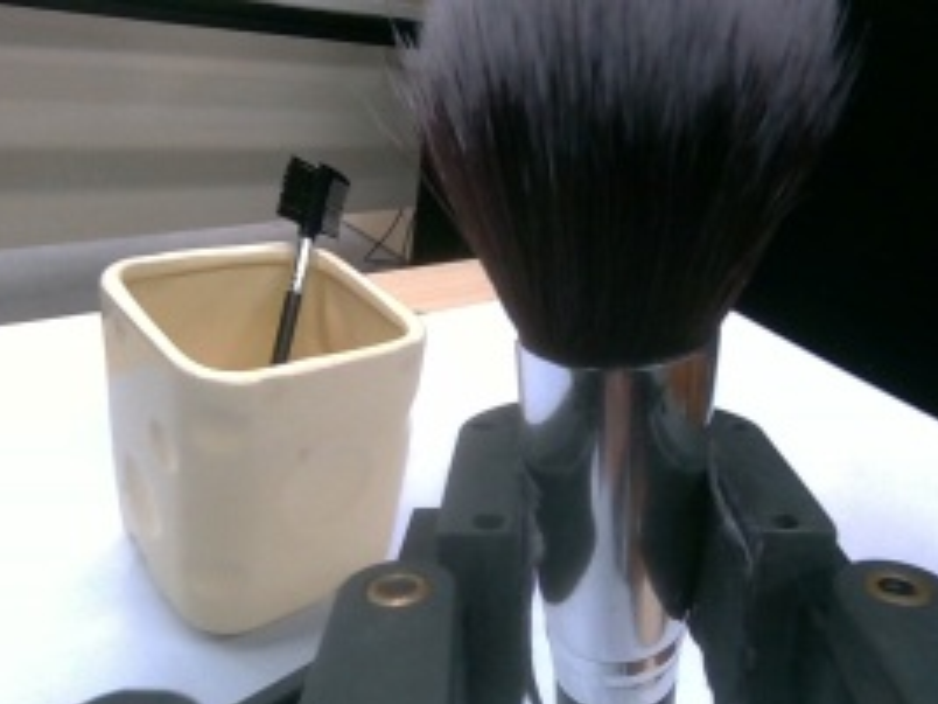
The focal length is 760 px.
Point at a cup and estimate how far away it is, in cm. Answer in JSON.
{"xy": [260, 436], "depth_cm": 21.2}
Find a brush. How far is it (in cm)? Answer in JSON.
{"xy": [614, 352], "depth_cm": 7.7}
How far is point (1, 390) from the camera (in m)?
0.369
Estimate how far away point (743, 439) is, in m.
0.097
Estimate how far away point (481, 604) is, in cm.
7.8
